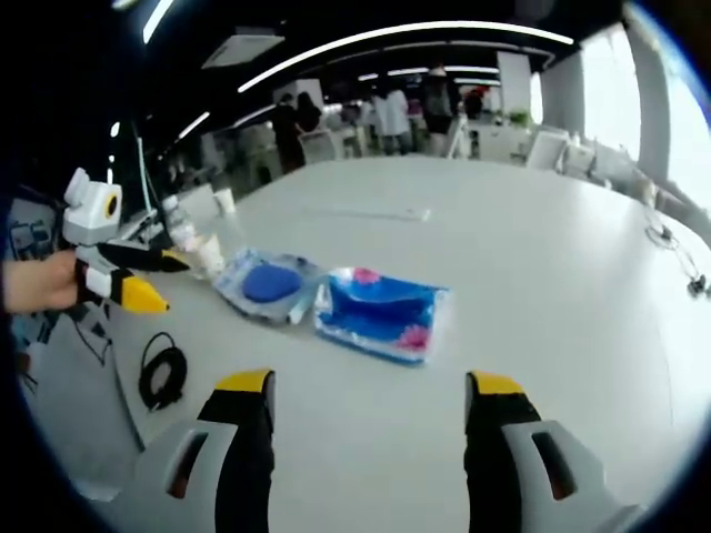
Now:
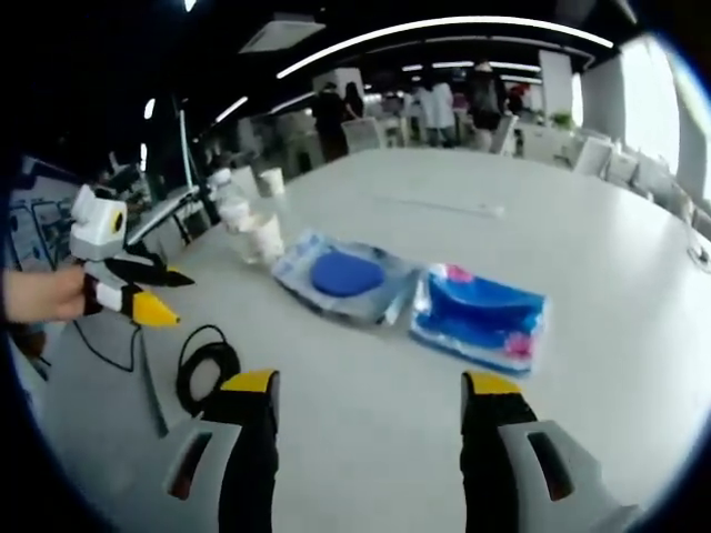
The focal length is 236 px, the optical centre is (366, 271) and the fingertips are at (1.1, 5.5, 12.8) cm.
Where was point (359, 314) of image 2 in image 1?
[275, 316]
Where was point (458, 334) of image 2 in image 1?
[356, 329]
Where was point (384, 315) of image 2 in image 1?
[289, 315]
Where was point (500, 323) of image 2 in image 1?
[396, 317]
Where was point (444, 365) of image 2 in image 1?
[343, 357]
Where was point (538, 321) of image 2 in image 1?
[430, 313]
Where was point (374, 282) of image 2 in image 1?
[292, 288]
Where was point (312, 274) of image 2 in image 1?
[244, 285]
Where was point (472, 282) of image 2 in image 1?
[378, 282]
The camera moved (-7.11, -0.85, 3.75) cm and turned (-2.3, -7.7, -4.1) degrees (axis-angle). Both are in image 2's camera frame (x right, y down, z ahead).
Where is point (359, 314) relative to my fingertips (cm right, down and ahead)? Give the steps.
In image 1: (275, 316)
Lens distortion: too large to triangulate
Estimated depth: about 24.4 cm
Right of the camera: about -0.7 cm
Down from the camera: about 4.6 cm
From the fingertips = (right, down, depth) - fingertips = (-0.7, 4.6, 24.4) - (1.1, 5.5, 12.8) = (-1.8, -0.9, 11.6) cm
Would the fingertips close on that exact spot? no
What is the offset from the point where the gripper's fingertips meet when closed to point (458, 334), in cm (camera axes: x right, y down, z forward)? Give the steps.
In image 1: (356, 329)
Lens distortion: too large to triangulate
Estimated depth: about 21.2 cm
Right of the camera: about 9.0 cm
Down from the camera: about 6.2 cm
From the fingertips = (right, down, depth) - fingertips = (9.0, 6.2, 21.2) - (1.1, 5.5, 12.8) = (7.9, 0.7, 8.4) cm
Would the fingertips close on that exact spot? no
